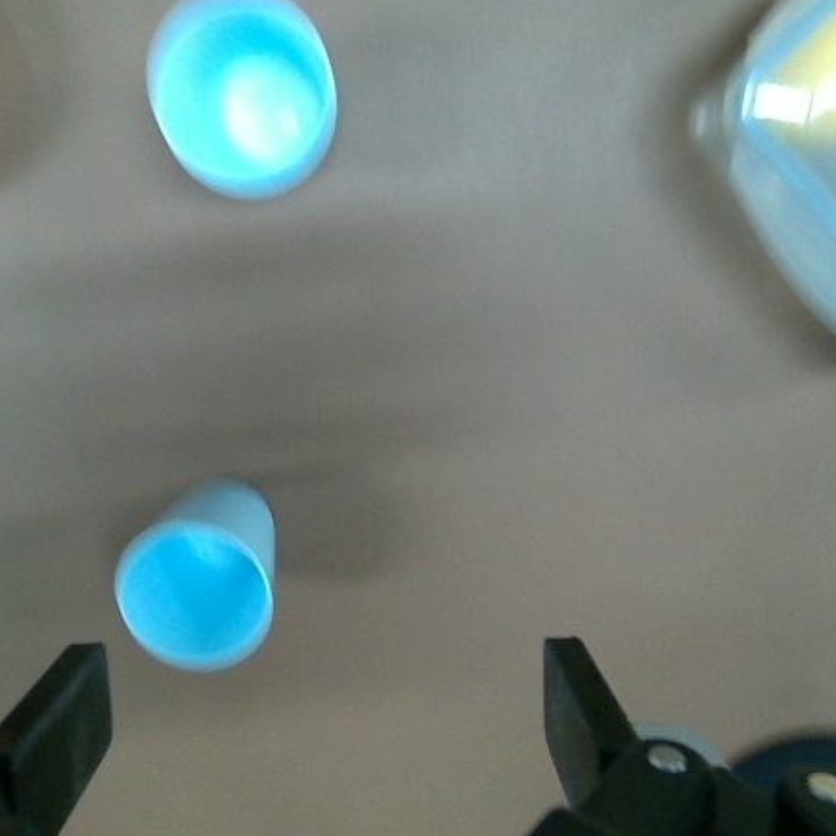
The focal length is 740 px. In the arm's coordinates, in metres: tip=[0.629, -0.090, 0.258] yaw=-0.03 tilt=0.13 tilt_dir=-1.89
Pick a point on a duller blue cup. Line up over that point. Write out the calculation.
Duller blue cup: pixel (196, 576)
Going straight down, the gripper lands at: (370, 374)
Error right in the image ≈ -0.104 m
Error up in the image ≈ -0.117 m
Image right, in the arm's axes = (cos(yaw), sin(yaw)) = (cos(-0.03), sin(-0.03)) = (1.000, -0.030)
Image up, in the arm's axes = (-sin(yaw), cos(yaw)) = (0.030, 1.000)
Move = error right × image right + error up × image up = -0.104 × (1.000, -0.030) + (-0.117) × (0.030, 1.000) = (-0.108, -0.114) m
Target = tip + move = (0.629, -0.090) + (-0.108, -0.114) = (0.521, -0.204) m
Distance to move = √((-0.108)² + (-0.114)²) = 0.157 m
Lined up before the move (within 0.02 m)? 0.157 ≥ 0.02, so no
